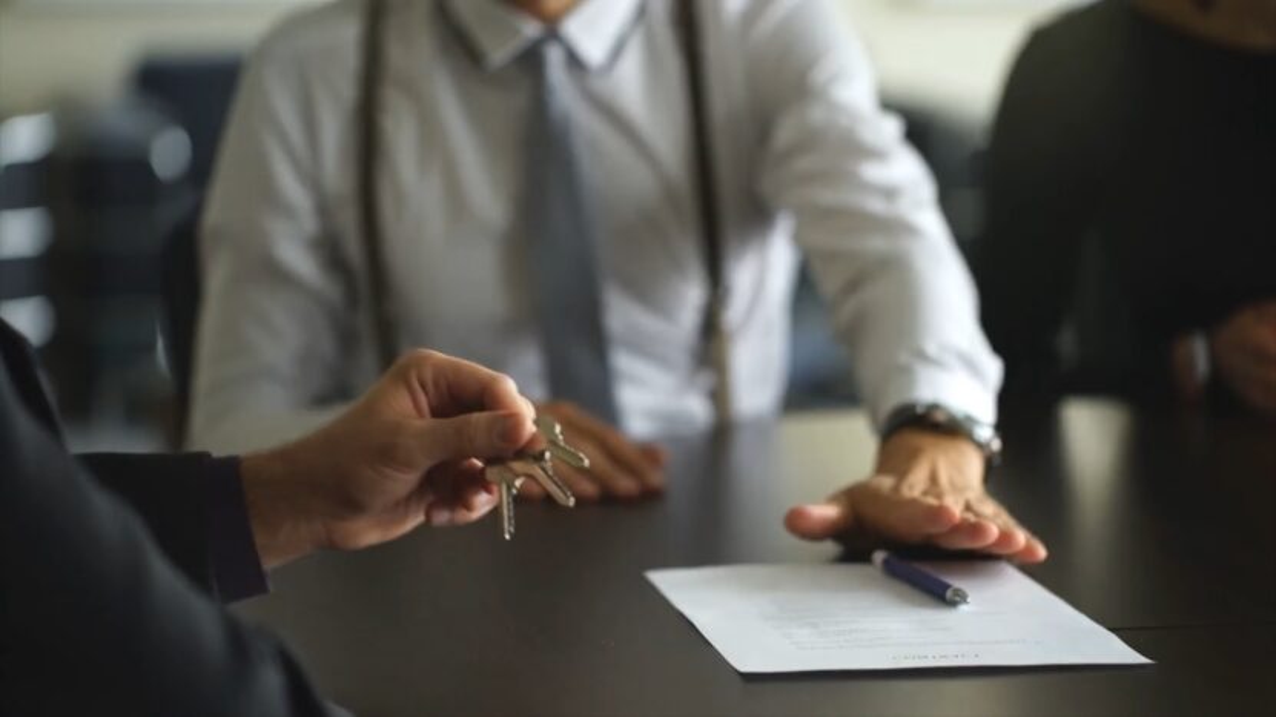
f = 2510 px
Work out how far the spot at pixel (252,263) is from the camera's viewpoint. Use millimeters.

Around 1858 millimeters.

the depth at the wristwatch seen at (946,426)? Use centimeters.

It's 157.6 centimeters away.

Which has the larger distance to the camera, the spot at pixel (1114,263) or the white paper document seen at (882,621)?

The spot at pixel (1114,263) is further.

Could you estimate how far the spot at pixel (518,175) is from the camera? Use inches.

The depth is 74.7 inches.

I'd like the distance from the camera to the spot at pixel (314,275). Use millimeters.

Around 1876 millimeters.

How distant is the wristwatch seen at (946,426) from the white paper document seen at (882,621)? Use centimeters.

Looks like 32.6 centimeters.

